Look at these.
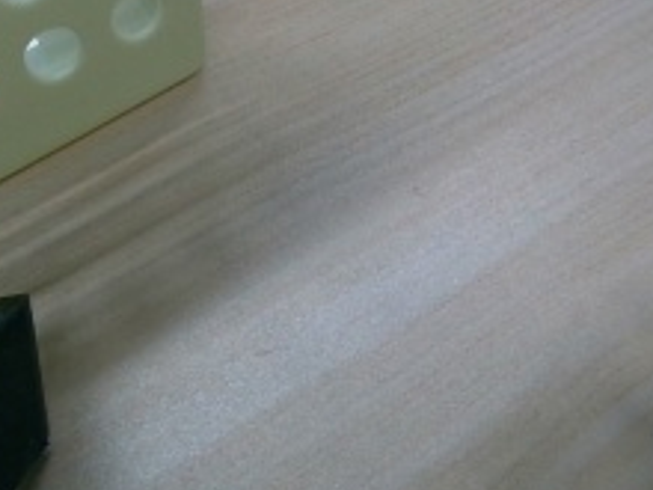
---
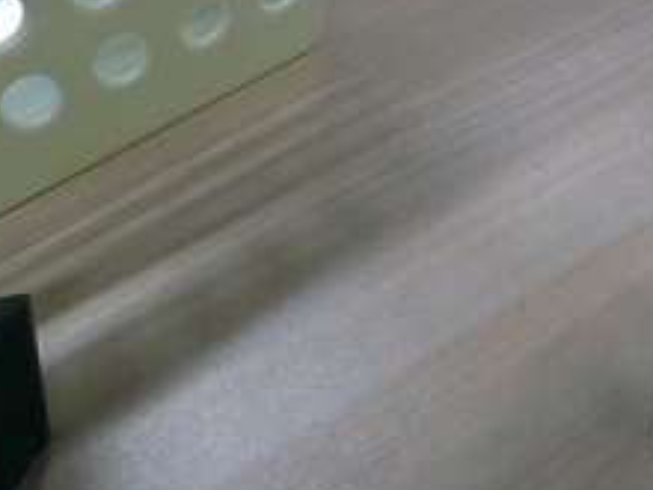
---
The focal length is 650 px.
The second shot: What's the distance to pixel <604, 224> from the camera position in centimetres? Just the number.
11.6
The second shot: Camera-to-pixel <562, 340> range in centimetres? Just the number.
10.5
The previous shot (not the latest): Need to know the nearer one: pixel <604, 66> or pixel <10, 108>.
pixel <10, 108>
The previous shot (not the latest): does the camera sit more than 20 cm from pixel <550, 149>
No
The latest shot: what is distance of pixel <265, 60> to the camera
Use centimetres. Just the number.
12.4
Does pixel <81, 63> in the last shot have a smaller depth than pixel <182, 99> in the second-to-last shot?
Yes
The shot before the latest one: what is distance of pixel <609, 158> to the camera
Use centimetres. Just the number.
12.3
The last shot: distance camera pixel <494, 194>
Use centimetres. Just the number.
11.8
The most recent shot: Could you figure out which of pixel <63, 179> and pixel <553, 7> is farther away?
pixel <553, 7>
